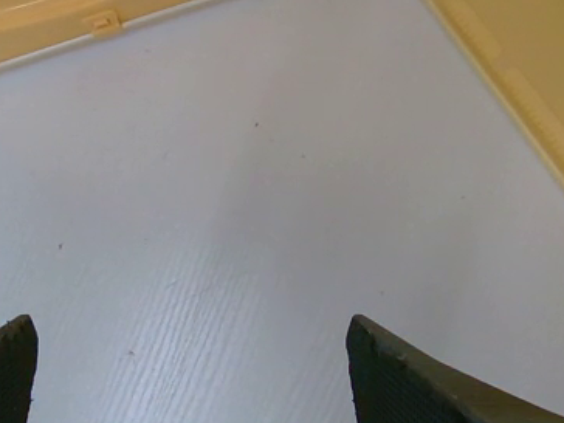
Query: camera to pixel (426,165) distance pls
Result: 13.4 inches.
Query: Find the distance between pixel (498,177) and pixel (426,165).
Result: 1.4 inches.
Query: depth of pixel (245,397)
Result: 12.8 inches.
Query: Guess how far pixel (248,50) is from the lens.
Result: 14.8 inches.
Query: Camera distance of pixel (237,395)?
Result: 12.9 inches.
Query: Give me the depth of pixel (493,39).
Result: 13.7 inches.
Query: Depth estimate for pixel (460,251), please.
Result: 12.8 inches.
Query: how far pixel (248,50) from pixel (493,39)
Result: 5.4 inches.
